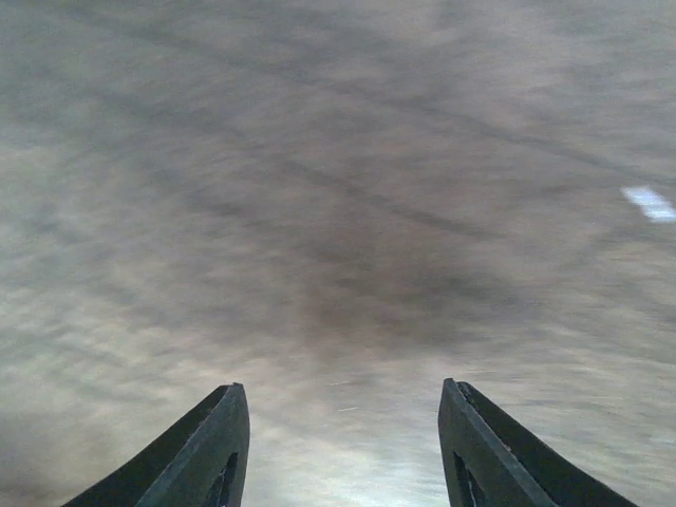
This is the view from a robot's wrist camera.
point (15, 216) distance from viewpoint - 5.2 in
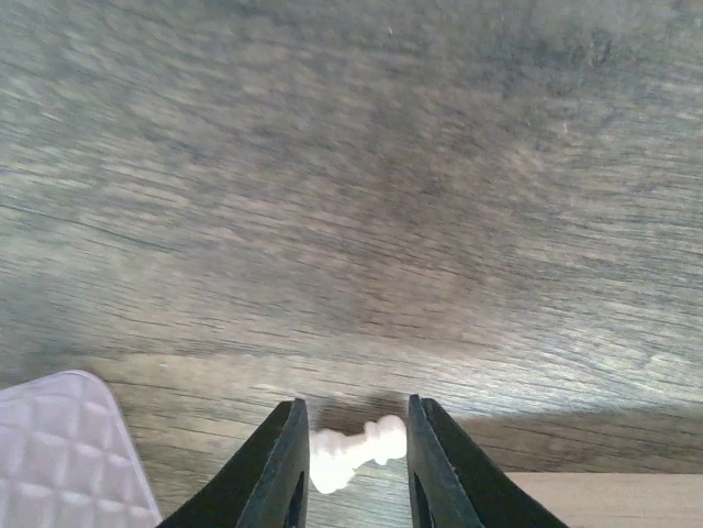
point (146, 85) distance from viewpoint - 4.8 in
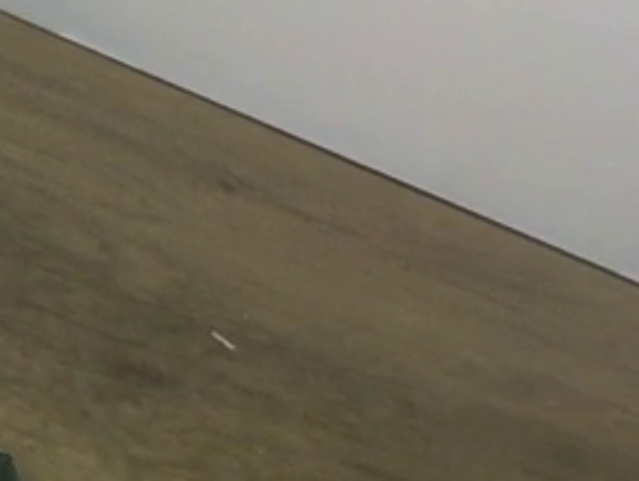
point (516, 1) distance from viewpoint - 28.6 in
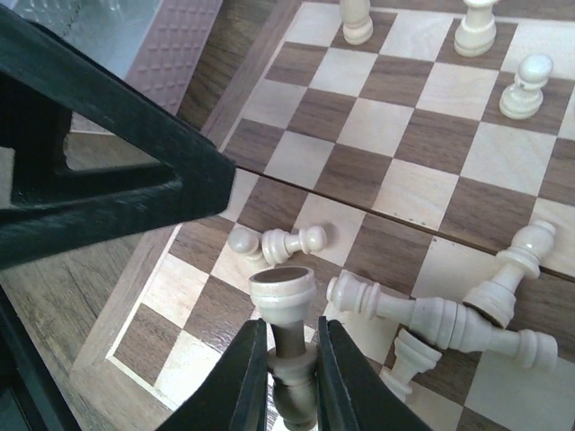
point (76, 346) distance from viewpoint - 8.7 in
